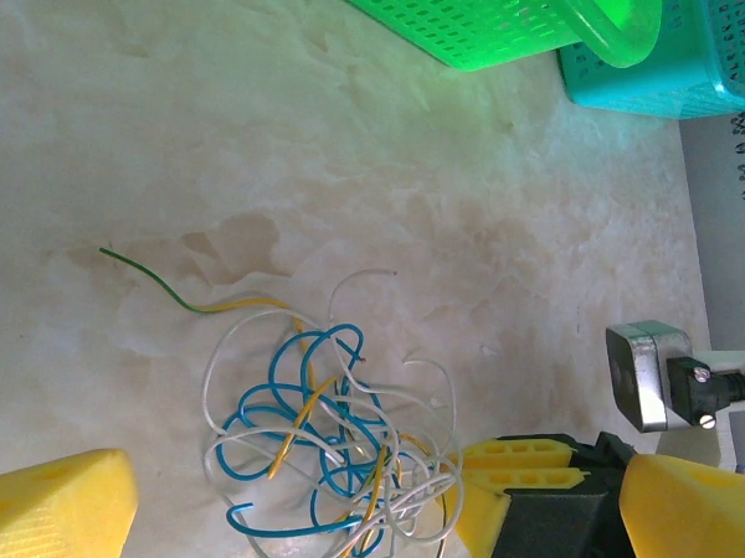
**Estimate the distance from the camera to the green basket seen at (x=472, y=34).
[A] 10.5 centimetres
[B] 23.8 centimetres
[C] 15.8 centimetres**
[B]

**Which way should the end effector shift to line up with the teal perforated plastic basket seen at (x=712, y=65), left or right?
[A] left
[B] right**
[B]

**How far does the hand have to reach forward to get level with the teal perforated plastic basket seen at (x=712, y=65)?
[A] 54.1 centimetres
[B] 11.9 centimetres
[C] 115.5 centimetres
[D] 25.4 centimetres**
[D]

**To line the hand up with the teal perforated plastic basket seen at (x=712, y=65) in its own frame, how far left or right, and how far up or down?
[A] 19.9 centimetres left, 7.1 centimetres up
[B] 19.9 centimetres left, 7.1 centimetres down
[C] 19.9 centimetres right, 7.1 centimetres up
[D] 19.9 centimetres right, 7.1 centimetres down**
[C]

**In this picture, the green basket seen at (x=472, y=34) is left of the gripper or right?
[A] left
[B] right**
[B]

